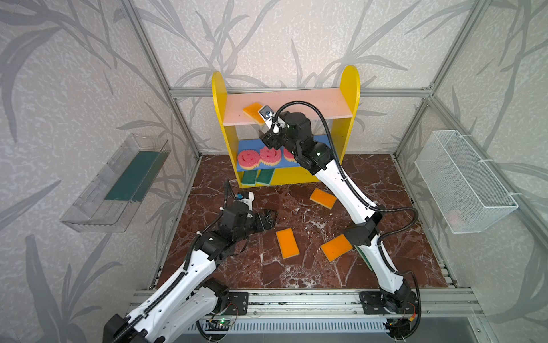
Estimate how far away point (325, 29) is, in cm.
79.3
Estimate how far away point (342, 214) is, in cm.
98.8
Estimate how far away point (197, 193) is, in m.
1.067
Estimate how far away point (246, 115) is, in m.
0.789
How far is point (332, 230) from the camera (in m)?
0.940
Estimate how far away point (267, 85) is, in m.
0.965
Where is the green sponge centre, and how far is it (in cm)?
(265, 178), 109.5 cm
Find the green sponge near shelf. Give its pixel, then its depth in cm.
(249, 176), 109.7 cm
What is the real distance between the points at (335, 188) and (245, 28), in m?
0.688
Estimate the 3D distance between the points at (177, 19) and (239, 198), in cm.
68.7
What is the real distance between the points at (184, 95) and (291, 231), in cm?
78.2
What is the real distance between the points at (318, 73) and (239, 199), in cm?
64.4
